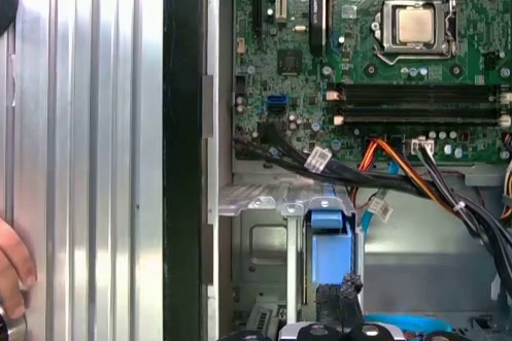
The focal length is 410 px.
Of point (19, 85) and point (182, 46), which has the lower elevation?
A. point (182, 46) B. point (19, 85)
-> B.
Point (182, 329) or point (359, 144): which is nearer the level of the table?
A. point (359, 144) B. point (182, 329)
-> A.
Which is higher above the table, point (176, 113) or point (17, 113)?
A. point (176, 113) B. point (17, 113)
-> A.
